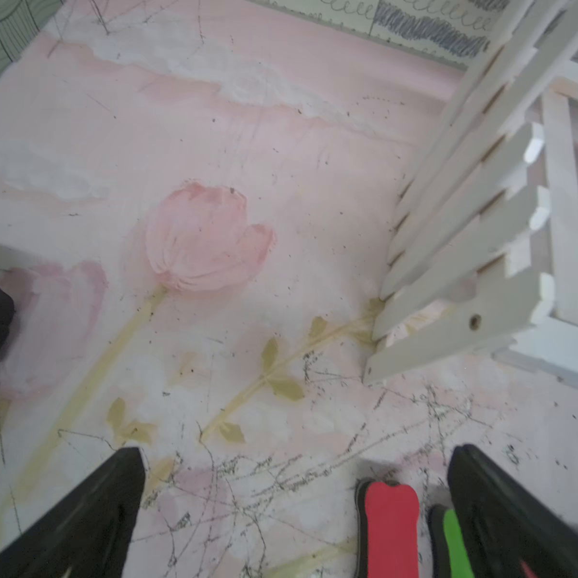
Q1. How far is the red eraser located at [389, 526] from the end of the gripper fingers?
A1. roughly 6.3 in

